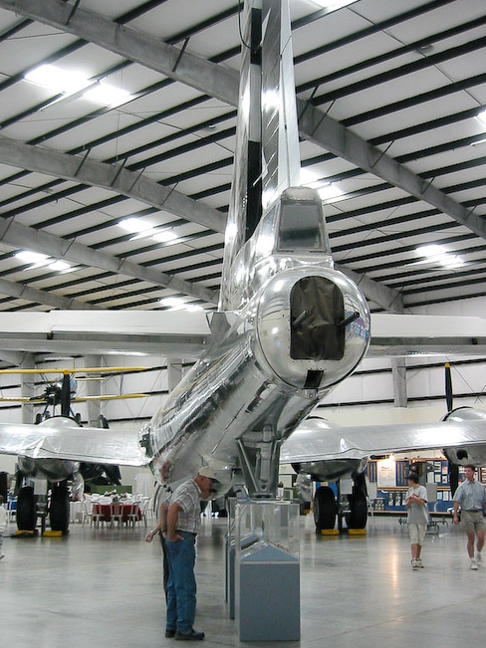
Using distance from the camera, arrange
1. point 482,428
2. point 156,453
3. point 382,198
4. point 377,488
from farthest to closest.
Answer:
point 377,488 > point 382,198 > point 482,428 > point 156,453

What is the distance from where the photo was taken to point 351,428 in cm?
1465

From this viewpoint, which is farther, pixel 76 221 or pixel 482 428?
pixel 76 221

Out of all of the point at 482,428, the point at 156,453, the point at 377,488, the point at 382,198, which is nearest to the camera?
the point at 156,453

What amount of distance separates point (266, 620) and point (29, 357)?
35.8 meters

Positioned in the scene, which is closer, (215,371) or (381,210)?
(215,371)

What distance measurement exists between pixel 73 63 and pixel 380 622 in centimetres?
1302

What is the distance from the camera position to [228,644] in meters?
6.00

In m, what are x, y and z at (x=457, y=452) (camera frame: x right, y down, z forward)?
(4.55, 2.73, 15.98)

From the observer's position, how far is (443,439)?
13.6m

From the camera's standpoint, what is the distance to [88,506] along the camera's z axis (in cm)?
2739

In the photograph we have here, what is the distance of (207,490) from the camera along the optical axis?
6790mm

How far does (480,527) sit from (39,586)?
6.31m

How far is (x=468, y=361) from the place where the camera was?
31.2 metres

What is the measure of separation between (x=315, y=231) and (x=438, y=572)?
22.4ft

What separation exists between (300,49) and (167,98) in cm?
341

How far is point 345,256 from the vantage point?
28.0 metres

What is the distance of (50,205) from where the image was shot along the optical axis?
77.4 feet

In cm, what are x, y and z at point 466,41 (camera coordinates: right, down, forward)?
(442, -559, 1522)

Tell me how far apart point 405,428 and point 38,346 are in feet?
32.3

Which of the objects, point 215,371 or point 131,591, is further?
point 131,591

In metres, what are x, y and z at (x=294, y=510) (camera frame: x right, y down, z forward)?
(0.43, 1.57, 6.29)

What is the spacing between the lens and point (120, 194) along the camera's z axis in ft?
73.1
